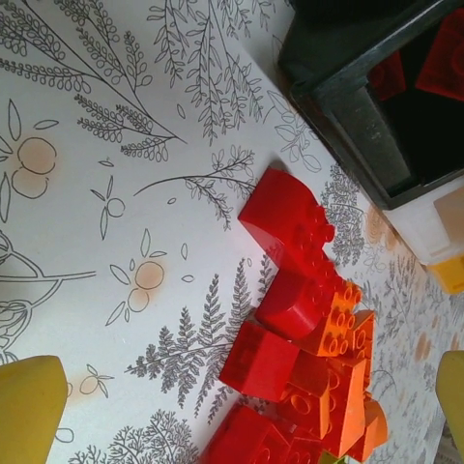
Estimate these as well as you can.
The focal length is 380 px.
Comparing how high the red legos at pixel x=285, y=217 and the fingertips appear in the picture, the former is higher.
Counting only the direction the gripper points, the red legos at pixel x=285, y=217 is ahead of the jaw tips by 9.1 cm.
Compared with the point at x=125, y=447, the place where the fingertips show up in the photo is higher.
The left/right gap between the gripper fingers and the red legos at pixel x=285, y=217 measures 1.7 cm to the right.
